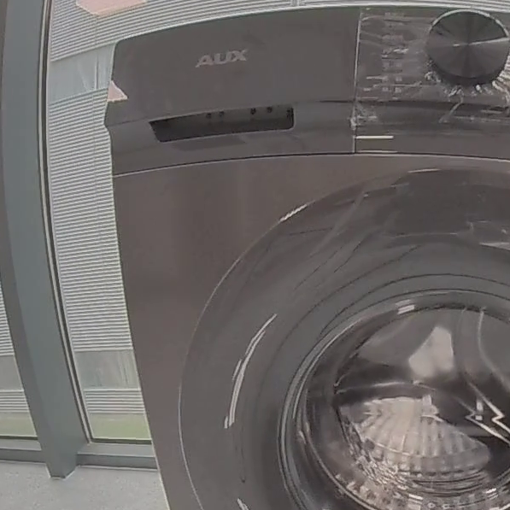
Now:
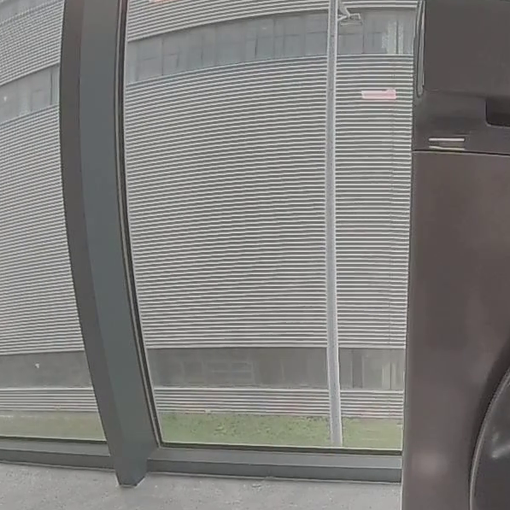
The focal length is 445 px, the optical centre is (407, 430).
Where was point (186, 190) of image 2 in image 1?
[100, 201]
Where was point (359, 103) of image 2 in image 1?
hidden
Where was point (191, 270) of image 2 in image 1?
[107, 275]
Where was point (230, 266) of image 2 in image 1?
hidden
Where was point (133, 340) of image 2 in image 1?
[60, 342]
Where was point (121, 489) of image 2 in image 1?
[52, 482]
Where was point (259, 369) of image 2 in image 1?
hidden
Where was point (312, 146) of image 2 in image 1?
hidden
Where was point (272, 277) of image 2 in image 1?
hidden
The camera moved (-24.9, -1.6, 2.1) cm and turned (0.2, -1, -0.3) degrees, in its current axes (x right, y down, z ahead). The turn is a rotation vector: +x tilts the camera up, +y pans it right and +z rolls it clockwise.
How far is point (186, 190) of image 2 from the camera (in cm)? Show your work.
Match in image 1: (100, 201)
Lens distortion: too large to triangulate
Estimated depth ~ 95.2 cm
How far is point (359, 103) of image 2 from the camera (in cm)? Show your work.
Match in image 1: hidden, so can't triangulate
Estimated depth ~ 87.0 cm
